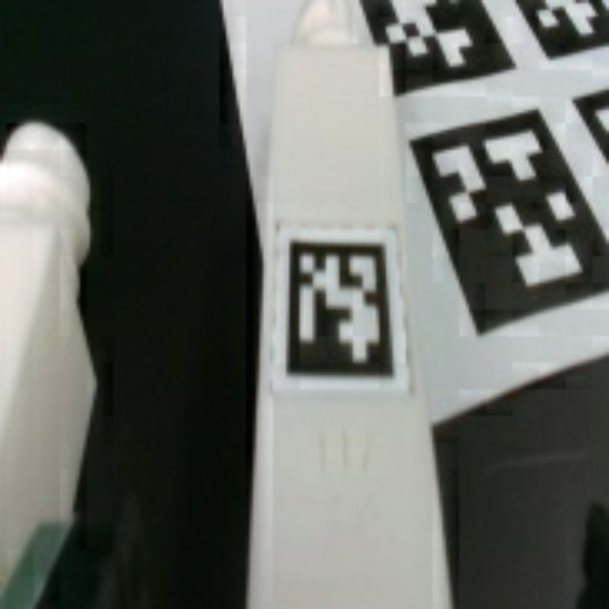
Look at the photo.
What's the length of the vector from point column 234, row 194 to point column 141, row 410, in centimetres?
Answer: About 4.9 cm
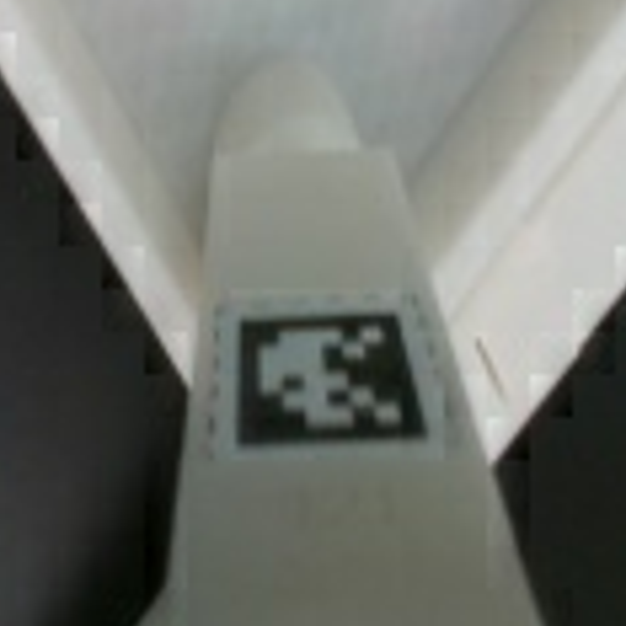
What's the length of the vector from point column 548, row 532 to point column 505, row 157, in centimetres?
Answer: About 7.7 cm
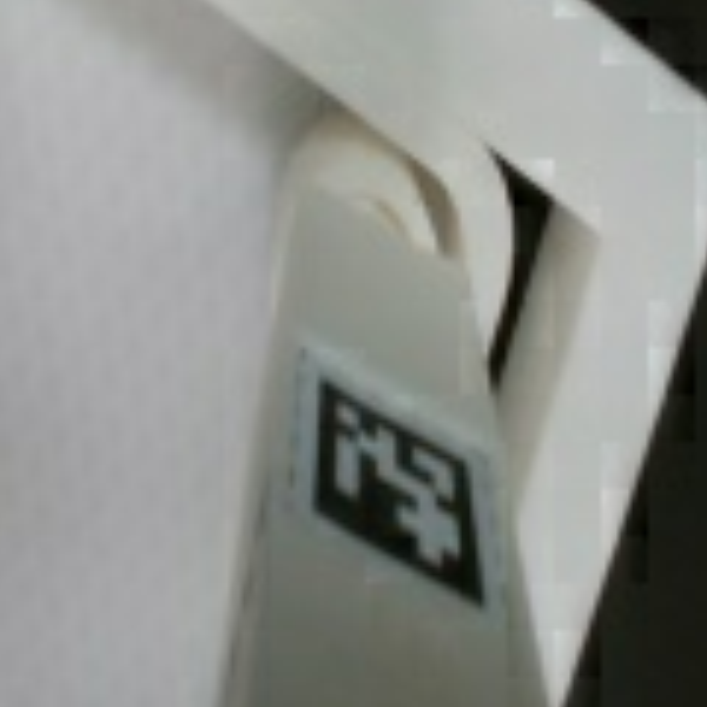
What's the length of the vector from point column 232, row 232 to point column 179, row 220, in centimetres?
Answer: About 1.1 cm
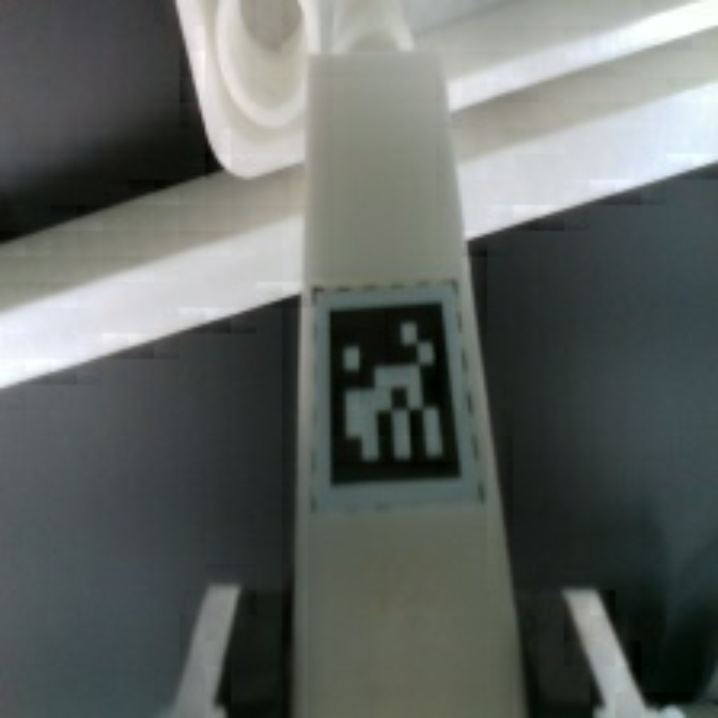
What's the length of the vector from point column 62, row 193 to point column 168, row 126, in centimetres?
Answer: About 4.9 cm
